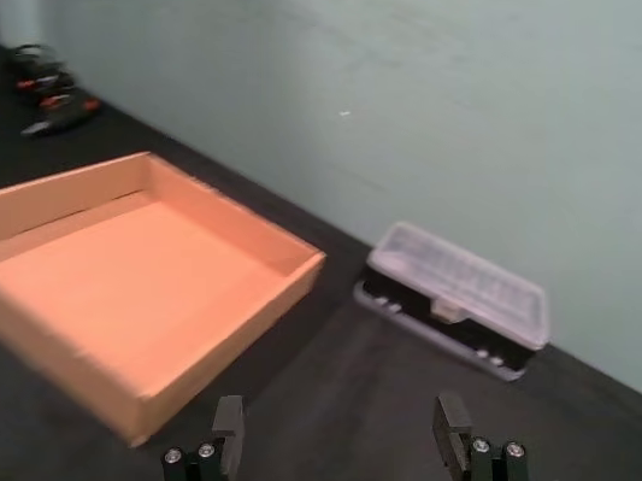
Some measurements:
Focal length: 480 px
Query: Find the distance between the plastic case at 455,303 and the camera.
(A) 7.9 in (B) 15.2 in
Result: B
Query: How far is the box at 125,280 from where the picture was taken?
(A) 9.4 in (B) 13.7 in
Result: B
Query: distance from camera to the spot at pixel 0,417?
(A) 14.8 in (B) 23.3 in (C) 5.9 in (D) 9.4 in
Result: D
Query: Length of the straight line joining the plastic case at 455,303 and the box at 125,280?
(A) 15.4 in (B) 10.2 in
Result: B
Query: Would you say the spot at pixel 522,101 lies more than 14 in from where the camera is?
(A) No (B) Yes
Result: B
